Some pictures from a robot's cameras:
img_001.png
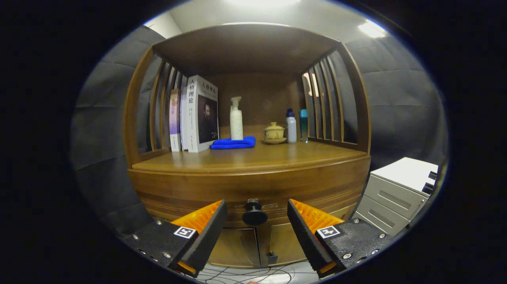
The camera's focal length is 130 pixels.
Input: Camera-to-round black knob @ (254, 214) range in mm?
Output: 151 mm
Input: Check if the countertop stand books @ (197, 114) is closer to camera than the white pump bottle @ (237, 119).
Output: yep
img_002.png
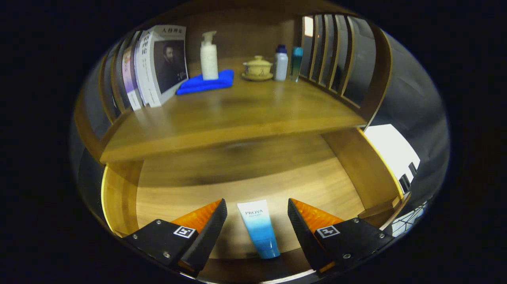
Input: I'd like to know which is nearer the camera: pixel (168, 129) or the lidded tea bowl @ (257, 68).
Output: pixel (168, 129)
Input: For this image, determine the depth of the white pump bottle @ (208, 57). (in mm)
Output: 225 mm
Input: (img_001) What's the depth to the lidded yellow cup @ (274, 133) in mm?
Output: 418 mm
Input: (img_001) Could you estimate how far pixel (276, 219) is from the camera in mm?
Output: 200 mm
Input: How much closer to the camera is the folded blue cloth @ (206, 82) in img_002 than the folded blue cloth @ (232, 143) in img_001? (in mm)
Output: 140 mm
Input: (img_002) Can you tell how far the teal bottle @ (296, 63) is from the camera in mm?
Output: 297 mm
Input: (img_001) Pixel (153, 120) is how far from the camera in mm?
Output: 264 mm
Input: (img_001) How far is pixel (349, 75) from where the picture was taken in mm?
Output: 214 mm
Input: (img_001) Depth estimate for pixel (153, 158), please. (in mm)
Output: 249 mm
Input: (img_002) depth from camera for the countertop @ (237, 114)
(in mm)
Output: 176 mm
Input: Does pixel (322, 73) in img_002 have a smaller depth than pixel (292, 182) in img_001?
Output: nope
